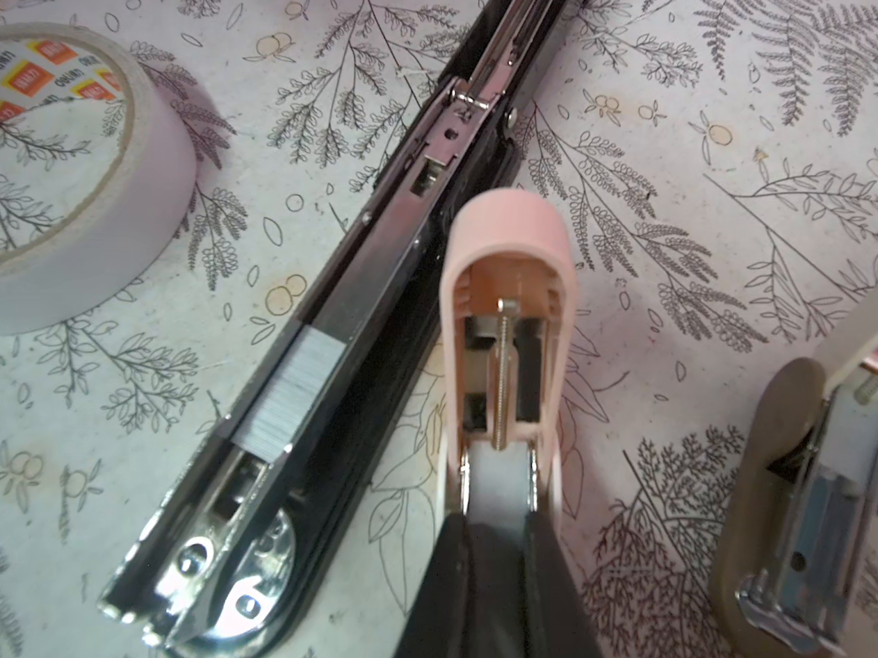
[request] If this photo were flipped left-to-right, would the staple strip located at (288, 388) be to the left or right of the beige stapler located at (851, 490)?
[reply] right
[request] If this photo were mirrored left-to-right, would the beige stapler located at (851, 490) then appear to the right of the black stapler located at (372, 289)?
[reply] no
